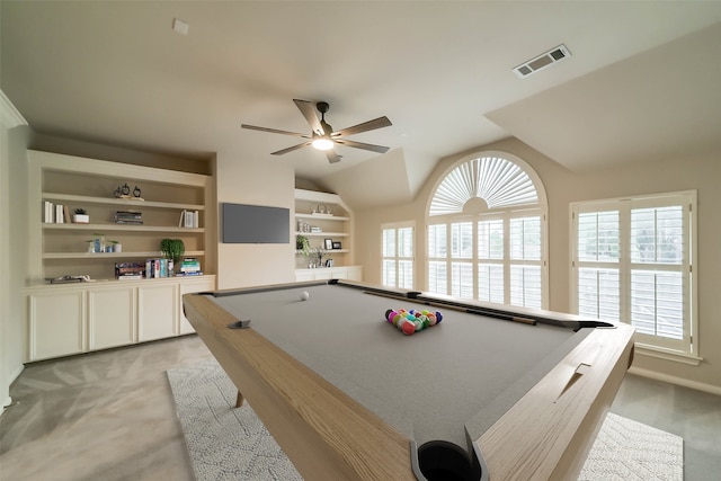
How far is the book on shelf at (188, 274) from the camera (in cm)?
382.2
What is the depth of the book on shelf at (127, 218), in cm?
354.9
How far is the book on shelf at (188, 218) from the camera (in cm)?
392.6
